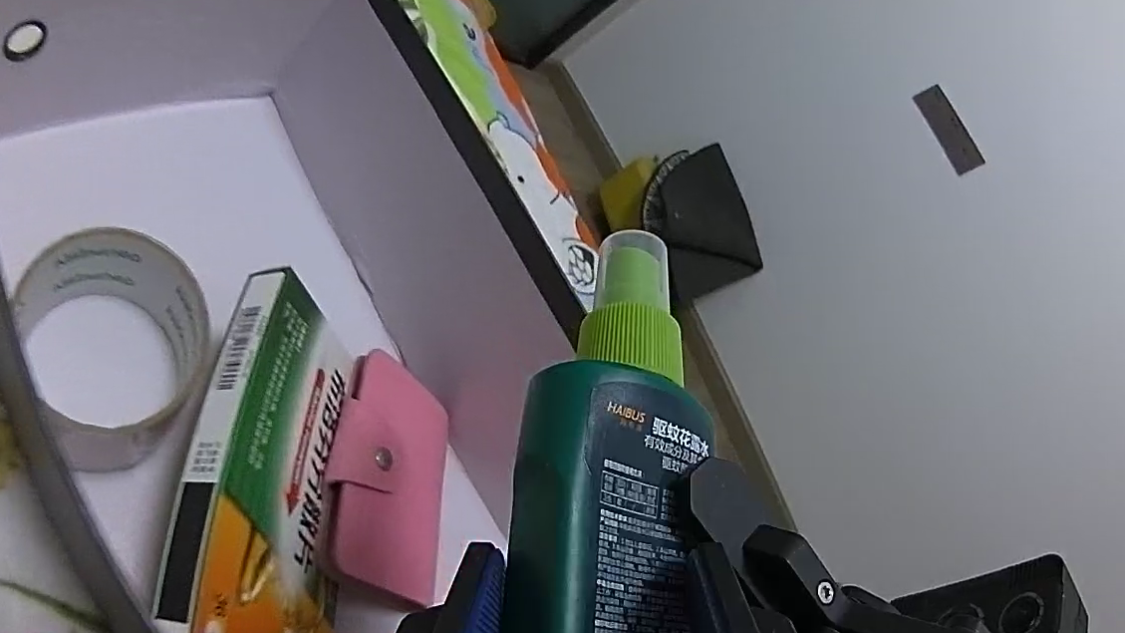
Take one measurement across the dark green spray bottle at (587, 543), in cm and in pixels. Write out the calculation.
True span ≈ 3.5 cm
Endpoints: (508, 543), (685, 545)
Apparent span = √((685 − 508)² + (545 − 543)²) = 177 px
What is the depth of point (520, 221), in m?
0.256
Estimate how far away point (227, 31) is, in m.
0.224
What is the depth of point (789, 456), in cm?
177.6
